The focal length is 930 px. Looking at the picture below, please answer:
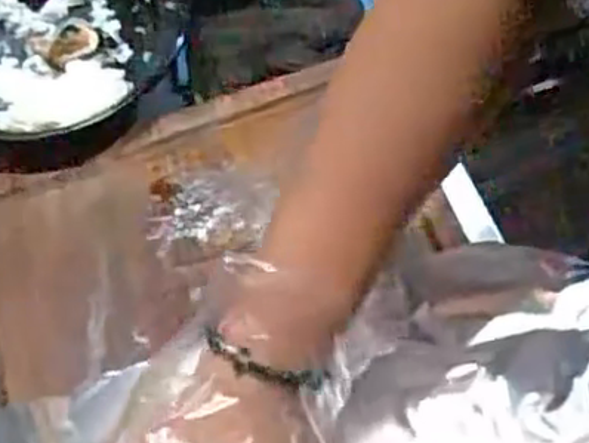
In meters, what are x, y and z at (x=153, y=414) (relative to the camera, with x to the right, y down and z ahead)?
(-0.064, 0.086, 0.417)

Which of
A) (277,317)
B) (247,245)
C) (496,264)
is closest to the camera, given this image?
(277,317)

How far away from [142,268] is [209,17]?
20.2 cm

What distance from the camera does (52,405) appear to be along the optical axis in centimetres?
47.6

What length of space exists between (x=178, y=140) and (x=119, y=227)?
69mm

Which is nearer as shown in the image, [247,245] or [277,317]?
[277,317]

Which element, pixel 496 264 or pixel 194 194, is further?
pixel 194 194

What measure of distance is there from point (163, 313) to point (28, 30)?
260 mm

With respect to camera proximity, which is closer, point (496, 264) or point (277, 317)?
point (277, 317)

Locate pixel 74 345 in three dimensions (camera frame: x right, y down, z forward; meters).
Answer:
(-0.127, 0.071, 0.528)

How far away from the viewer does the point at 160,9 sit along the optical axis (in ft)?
2.100

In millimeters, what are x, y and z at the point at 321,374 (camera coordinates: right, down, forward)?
(11, 67, 417)

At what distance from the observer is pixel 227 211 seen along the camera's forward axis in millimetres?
562

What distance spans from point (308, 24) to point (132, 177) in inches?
6.99

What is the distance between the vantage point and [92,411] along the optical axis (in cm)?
48.1

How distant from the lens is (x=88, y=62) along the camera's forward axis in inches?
24.93

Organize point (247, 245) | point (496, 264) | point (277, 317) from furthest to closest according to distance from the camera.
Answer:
point (247, 245) > point (496, 264) > point (277, 317)

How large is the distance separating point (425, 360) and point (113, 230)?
19.8 centimetres

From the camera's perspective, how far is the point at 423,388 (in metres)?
0.505

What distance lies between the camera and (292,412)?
41.4cm

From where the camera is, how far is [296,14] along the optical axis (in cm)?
65.4

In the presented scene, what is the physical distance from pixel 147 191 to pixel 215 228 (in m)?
0.050

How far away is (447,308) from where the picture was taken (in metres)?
0.508
